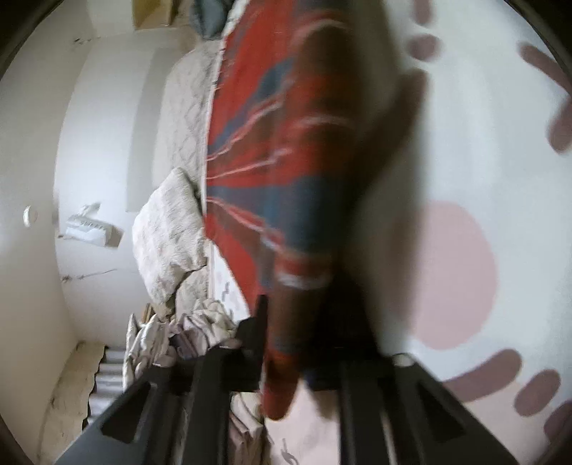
**Question:** Compare the depth of the point at (x=190, y=118) and the point at (x=204, y=327). Which is farther? Answer in a sentence.
**Answer:** The point at (x=190, y=118) is the farther one.

**Question:** Estimate the camera's range to the point at (x=148, y=302). Report lengths in meters. Tell me briefly.
**Answer:** 1.124 m, roughly.

**Question:** Please estimate how far the point at (x=317, y=263) lies from the point at (x=148, y=302). Report lengths in meters. Tell me briefly.
**Answer:** approx 1.384 m

**Question:** How much distance separates the camera from the point at (x=317, y=263) in meters? Tell me briefly.
**Answer:** 0.068 m, roughly.

**Question:** What's the z-distance of the point at (x=203, y=83) from the camera in meters? Answer in a sentence.
**Answer:** The camera is 0.604 m from the point at (x=203, y=83).

**Question:** How far from the camera would you say the point at (x=326, y=430) is in meters? Tell me briefly.
**Answer:** 0.083 m or so.

